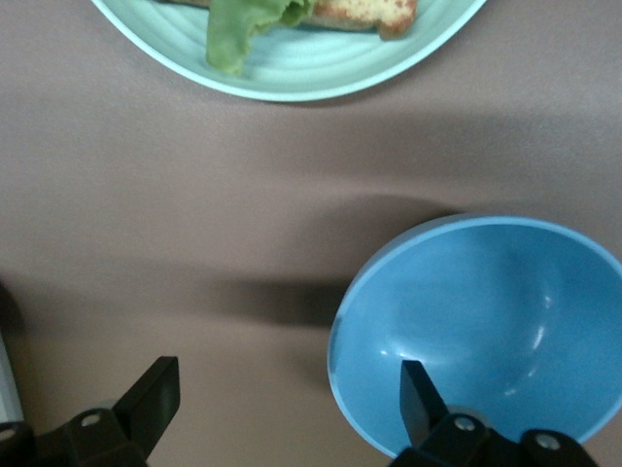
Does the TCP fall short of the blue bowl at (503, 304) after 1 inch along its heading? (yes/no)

Yes.

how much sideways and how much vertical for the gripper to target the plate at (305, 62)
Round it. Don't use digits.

Zero inches to the right, six inches up.

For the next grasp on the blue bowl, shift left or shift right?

Right.

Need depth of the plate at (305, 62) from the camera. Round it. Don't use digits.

Seven inches.

